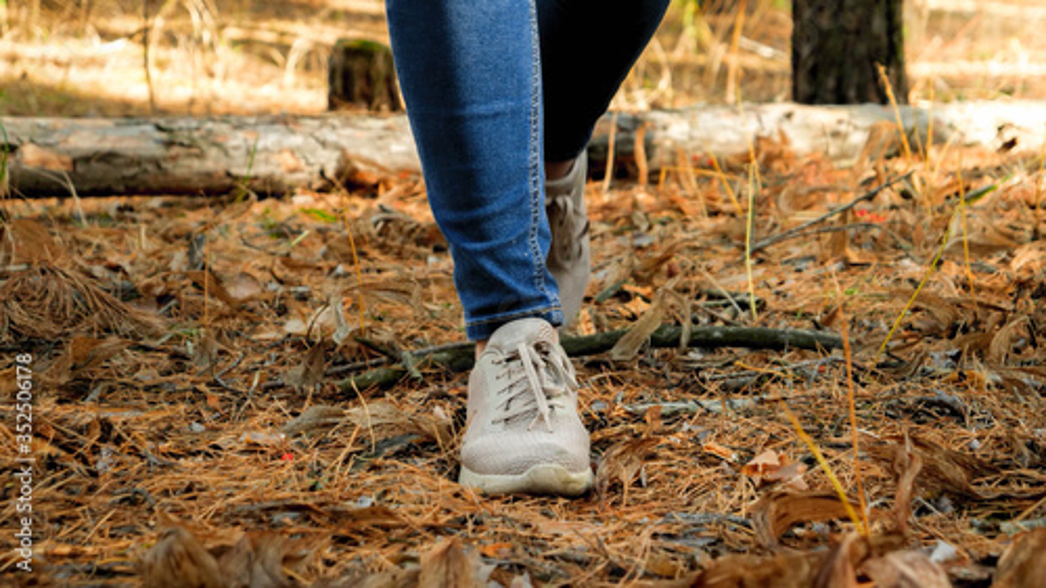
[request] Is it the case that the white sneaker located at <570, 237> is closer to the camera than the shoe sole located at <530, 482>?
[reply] no
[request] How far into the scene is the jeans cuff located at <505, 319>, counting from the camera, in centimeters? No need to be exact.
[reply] 103 cm
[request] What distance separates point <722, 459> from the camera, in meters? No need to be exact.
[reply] 0.97 m
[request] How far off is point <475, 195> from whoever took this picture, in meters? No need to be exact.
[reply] 0.98 m
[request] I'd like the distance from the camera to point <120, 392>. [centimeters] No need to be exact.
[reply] 112 cm
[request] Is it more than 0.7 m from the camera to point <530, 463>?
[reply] yes
